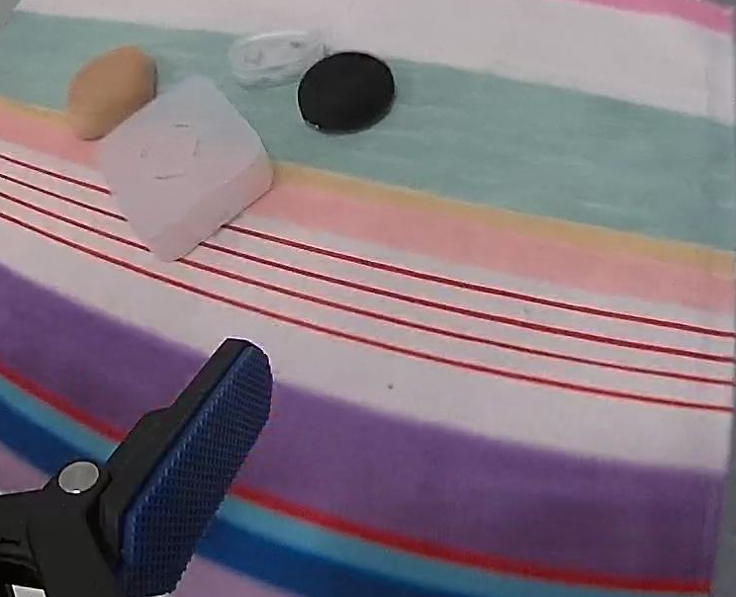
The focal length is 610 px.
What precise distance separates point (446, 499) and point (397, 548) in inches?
1.15

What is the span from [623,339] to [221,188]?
201 mm

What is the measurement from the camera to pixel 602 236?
274mm

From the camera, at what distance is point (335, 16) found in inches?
14.15

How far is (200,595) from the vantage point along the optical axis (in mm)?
238

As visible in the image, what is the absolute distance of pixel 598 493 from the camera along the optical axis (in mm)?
230

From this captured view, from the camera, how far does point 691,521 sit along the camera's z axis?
216 millimetres

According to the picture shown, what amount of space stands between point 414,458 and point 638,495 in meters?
0.093

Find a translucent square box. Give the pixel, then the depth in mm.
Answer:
(187, 167), 295 mm

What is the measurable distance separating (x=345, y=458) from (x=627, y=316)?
0.455 ft

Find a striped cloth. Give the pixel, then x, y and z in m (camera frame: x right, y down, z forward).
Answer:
[499,303], at (0.058, 0.003, 0.269)

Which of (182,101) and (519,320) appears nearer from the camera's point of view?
(519,320)

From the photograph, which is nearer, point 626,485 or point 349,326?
point 626,485

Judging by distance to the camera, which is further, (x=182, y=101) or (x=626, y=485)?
(x=182, y=101)

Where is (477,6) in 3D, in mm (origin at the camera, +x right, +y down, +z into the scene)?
(64, -183, 347)

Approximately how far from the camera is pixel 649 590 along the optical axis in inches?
8.23

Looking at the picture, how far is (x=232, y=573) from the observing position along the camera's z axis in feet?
0.788

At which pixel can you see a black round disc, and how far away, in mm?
(347, 93), 319 mm

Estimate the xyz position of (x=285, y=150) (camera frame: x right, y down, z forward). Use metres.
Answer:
(-0.046, -0.077, 0.322)

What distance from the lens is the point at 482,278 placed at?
0.905 ft
